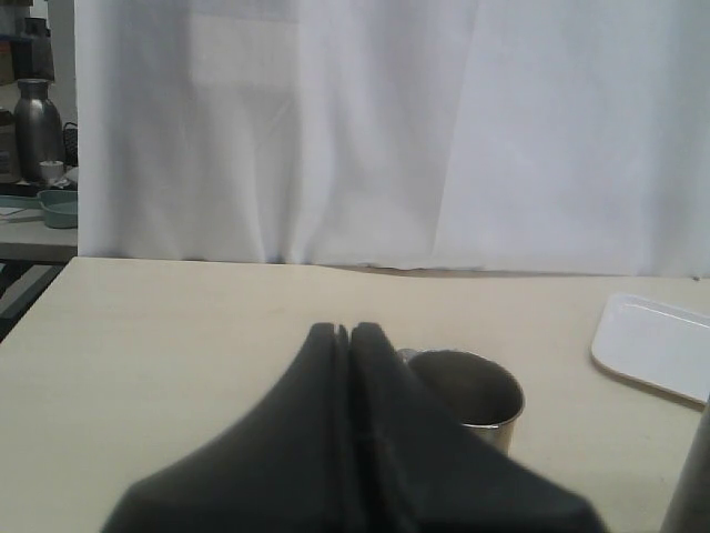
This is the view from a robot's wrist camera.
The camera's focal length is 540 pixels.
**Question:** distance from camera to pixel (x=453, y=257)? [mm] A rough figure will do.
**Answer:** ~726 millimetres

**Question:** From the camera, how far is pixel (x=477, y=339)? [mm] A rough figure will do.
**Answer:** ~584 millimetres

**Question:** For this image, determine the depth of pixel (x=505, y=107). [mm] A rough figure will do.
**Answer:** ~662 millimetres

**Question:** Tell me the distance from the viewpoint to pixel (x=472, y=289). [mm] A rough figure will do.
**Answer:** ~698 millimetres

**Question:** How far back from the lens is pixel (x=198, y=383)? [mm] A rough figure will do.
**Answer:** ~480 millimetres

